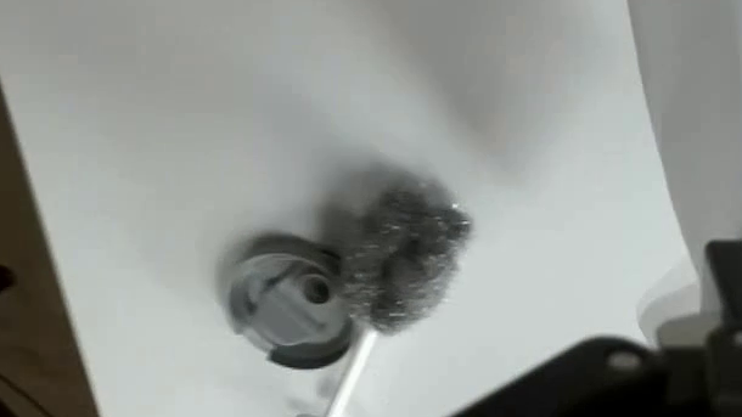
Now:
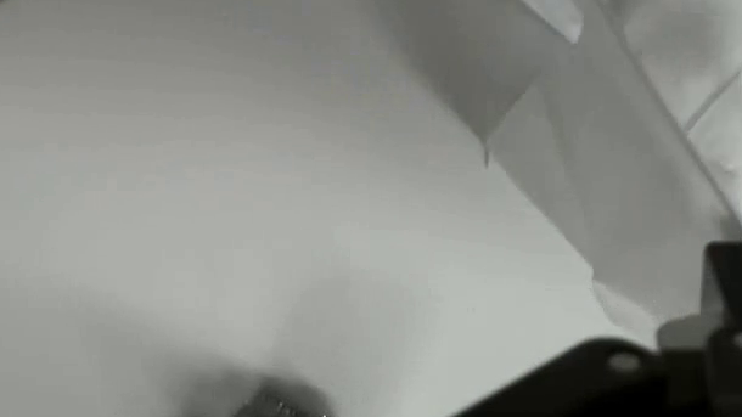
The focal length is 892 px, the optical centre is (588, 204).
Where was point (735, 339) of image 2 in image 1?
on the gripper
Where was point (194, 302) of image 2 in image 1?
[369, 102]
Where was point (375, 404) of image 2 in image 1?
[491, 208]
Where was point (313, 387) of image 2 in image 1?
[444, 188]
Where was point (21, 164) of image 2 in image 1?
out of view
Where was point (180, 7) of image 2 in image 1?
out of view
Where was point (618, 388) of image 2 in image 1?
on the gripper
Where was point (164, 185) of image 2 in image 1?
out of view
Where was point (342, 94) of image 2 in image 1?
out of view
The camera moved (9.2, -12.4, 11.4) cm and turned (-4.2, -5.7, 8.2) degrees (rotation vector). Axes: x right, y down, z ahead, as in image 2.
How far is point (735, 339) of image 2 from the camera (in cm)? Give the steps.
Same point in image 1: it moves with the camera, so can't triangulate
Estimated depth ≈ 12.7 cm
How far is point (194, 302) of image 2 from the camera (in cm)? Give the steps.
Same point in image 1: (369, 102)
Lens distortion: small
With the camera's turn undone = (369, 102) rotated by (4.2, 5.7, -8.2) degrees = (442, 64)
Disparity in x = 442 − 194 = 248 px
Pixels from centre = 442 − 588 = -146 px
Depth = (focal length × move right − pixels from centre × move ahead) ÷ disparity = (892 × 9.2 − (-146) × 11.4) ÷ 248 = (8206.4 − (-1664.4)) ÷ 248 = 9870.8 ÷ 248 = 39.8 cm
